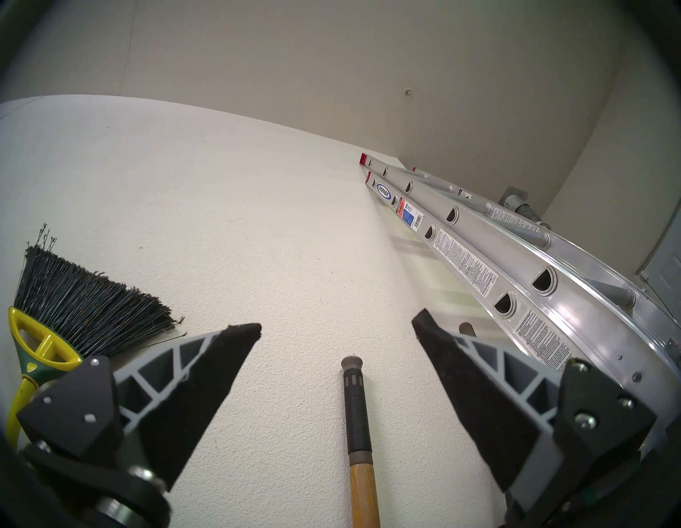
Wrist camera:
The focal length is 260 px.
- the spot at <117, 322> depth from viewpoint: 0.39 m
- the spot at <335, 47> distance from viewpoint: 1.57 m
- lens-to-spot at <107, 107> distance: 1.35 m
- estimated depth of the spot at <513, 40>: 1.50 m
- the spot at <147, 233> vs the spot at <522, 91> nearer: The spot at <147, 233>
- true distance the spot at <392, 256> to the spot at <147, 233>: 0.72 m
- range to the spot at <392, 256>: 0.87 m
